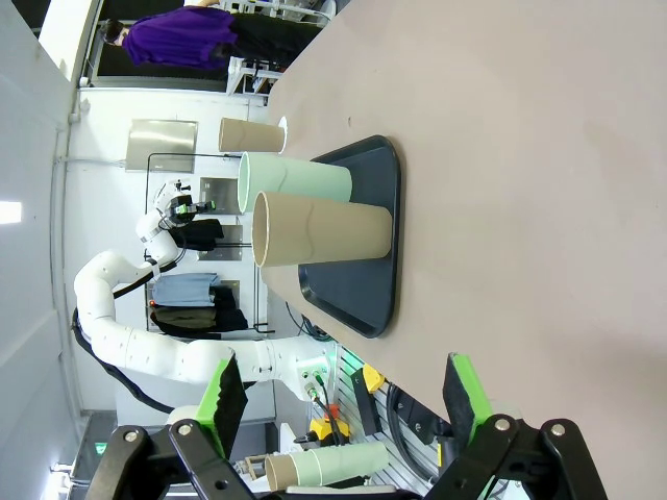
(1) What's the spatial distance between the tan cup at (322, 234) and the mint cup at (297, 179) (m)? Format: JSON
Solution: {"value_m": 0.139}
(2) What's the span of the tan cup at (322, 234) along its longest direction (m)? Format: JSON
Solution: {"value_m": 0.168}
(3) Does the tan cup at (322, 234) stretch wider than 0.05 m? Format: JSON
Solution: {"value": true}
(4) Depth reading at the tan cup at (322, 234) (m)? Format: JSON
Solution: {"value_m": 0.408}
